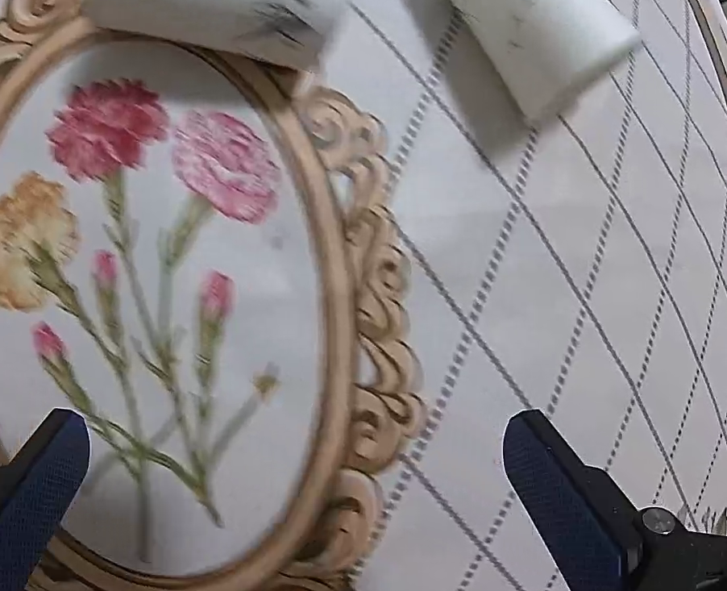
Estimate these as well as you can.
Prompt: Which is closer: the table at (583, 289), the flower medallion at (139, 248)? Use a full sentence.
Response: From the camera's viewpoint, the closer of the table at (583, 289) and the flower medallion at (139, 248) is the flower medallion.

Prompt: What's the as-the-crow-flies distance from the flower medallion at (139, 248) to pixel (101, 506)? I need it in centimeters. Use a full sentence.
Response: The segment joining the flower medallion at (139, 248) and pixel (101, 506) has a length of 10.6 cm.

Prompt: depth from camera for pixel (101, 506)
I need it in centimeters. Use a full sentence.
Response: Pixel (101, 506) has a depth from the camera of 16.5 cm.

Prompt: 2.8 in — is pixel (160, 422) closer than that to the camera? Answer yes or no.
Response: No

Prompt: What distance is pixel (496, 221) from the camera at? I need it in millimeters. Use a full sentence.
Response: The camera sees pixel (496, 221) at a depth of 218 mm.

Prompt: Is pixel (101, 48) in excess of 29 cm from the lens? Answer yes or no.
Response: No

